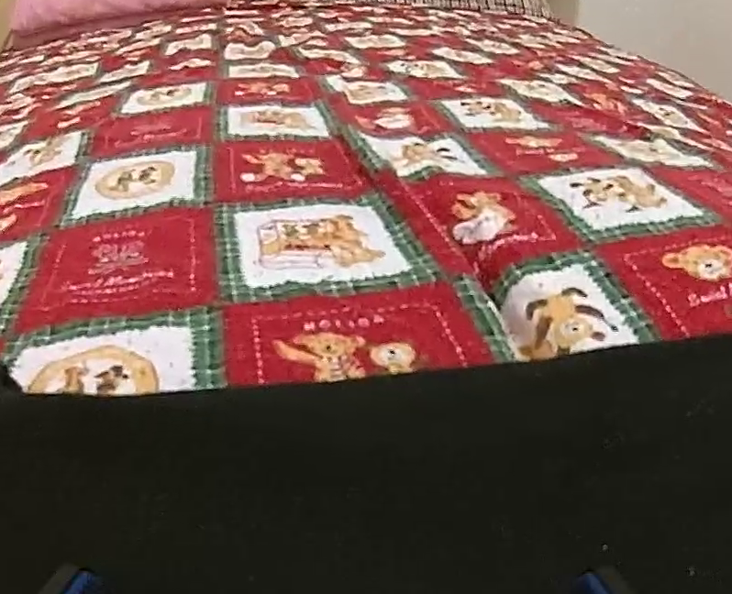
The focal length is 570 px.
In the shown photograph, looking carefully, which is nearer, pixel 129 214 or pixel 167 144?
pixel 129 214

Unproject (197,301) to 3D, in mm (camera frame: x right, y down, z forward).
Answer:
(-68, 0, 223)

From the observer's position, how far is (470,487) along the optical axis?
11.7cm

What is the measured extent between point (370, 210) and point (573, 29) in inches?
50.81

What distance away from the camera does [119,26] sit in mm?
1174

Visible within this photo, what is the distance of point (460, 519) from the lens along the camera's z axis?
11.0cm

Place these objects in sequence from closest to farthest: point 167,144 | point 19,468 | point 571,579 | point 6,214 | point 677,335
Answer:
point 571,579 → point 19,468 → point 677,335 → point 6,214 → point 167,144

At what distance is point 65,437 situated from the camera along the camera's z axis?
12.9cm

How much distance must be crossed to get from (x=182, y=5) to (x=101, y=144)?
104.8cm

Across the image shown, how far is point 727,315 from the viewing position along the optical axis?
0.191 m

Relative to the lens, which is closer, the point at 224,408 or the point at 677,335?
the point at 224,408

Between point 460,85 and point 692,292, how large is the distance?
1.240 feet

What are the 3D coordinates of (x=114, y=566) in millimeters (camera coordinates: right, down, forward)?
(-53, 55, 99)

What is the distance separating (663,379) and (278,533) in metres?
0.115

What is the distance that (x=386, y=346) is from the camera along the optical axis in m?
0.202

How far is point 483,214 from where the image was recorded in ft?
0.916

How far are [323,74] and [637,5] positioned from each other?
180.5 centimetres

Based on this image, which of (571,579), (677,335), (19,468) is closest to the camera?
(571,579)

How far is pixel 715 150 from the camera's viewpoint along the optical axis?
44.4 centimetres

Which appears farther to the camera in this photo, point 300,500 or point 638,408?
point 638,408

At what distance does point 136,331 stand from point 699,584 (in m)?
0.202

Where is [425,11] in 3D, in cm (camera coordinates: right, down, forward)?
(14.2, -67.4, 118.9)

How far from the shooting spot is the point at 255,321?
212mm
